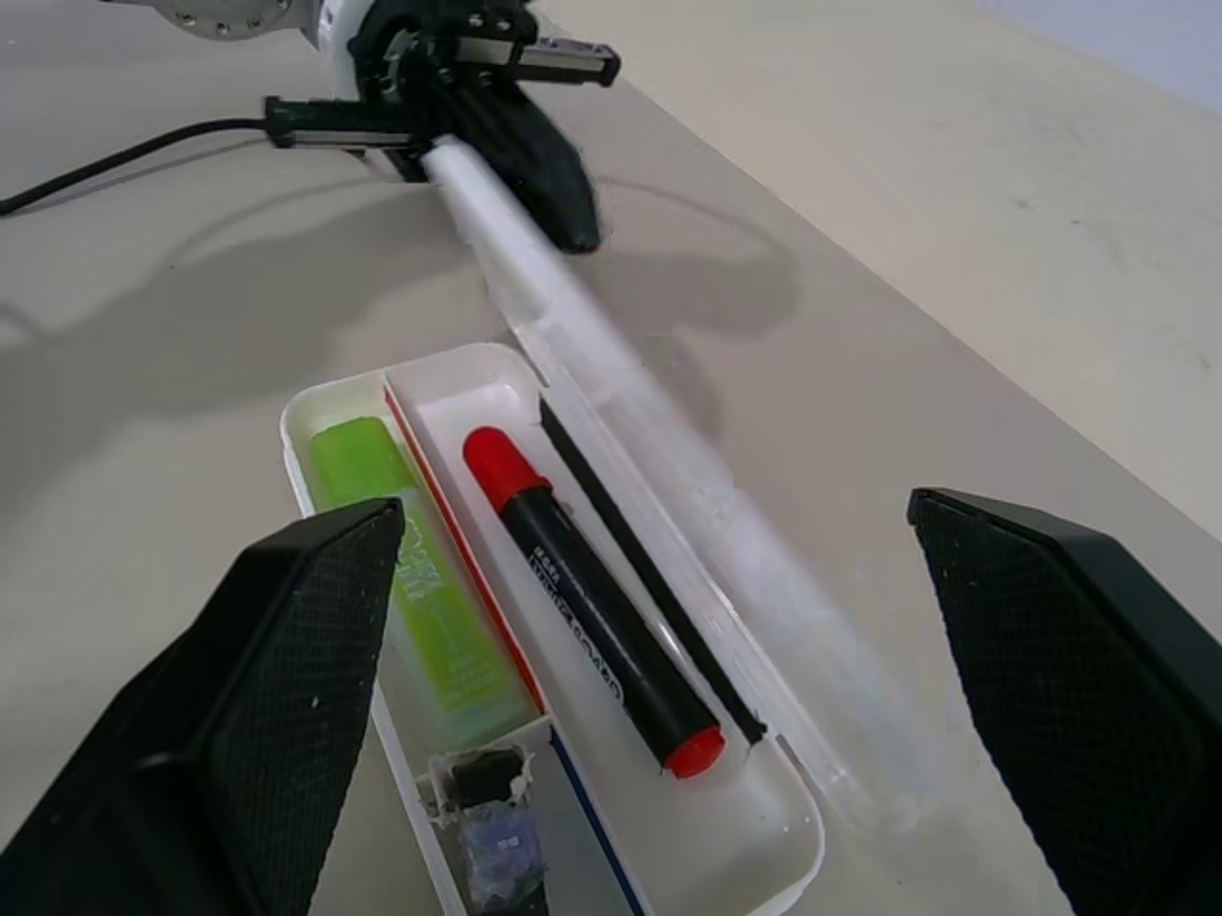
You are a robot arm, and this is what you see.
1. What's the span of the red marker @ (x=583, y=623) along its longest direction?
5.0 inches
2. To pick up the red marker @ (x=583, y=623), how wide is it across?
0.7 inches
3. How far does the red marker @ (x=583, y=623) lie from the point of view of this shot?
8.3 inches
